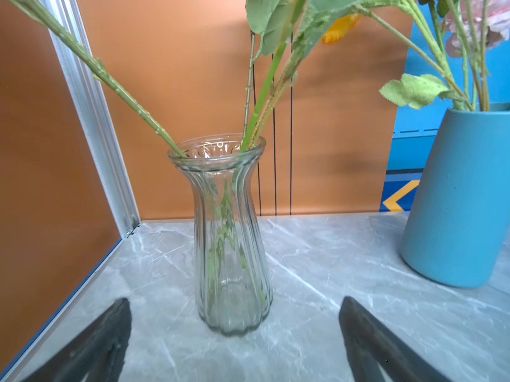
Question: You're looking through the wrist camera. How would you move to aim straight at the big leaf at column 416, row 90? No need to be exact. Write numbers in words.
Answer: Right by twenty centimetres, up by seven centimetres.

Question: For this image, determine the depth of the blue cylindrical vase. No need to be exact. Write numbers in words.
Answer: Twenty-five centimetres.

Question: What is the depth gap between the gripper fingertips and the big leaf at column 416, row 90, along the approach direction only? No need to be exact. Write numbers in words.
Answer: Nineteen centimetres.

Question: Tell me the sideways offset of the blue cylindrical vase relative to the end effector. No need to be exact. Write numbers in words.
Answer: Right by twenty-seven centimetres.

